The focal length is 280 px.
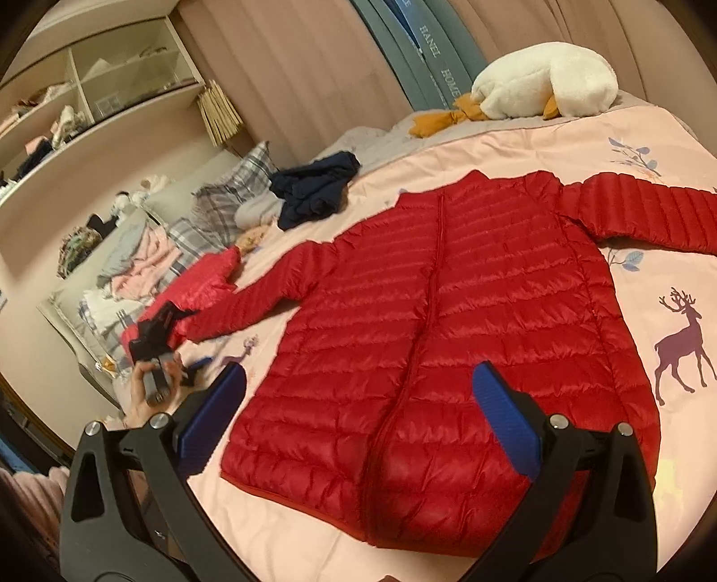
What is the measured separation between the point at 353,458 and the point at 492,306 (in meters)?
0.178

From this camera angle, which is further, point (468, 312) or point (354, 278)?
point (354, 278)

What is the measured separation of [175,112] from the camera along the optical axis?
1285mm

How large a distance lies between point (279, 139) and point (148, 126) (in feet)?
3.072

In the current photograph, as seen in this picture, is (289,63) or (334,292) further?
(289,63)

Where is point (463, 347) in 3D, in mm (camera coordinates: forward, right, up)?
(218, 87, -51)

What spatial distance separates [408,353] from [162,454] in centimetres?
21.4

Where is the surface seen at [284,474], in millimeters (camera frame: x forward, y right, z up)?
(189, -64, -160)

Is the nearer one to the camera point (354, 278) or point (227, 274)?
point (354, 278)

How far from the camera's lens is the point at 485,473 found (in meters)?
0.124

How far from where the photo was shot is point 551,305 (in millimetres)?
202

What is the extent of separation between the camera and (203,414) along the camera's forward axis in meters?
0.071

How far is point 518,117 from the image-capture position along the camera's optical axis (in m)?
0.594

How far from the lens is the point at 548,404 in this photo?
0.458 ft

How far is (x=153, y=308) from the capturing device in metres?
0.672

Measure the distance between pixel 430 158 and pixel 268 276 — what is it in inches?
19.36

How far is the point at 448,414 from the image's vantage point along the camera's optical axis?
16.9 centimetres

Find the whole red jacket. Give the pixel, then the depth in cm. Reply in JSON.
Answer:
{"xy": [448, 336], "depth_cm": 23.7}
